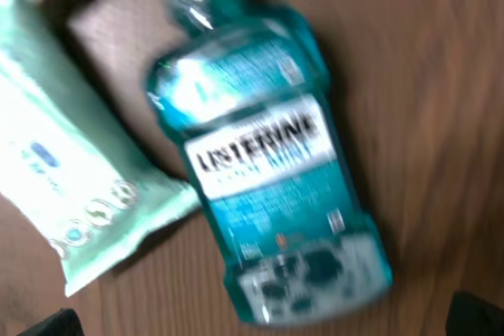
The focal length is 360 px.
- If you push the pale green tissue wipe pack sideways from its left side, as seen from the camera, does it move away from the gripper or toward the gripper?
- toward the gripper
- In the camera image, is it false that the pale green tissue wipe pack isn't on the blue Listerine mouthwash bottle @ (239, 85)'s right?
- no
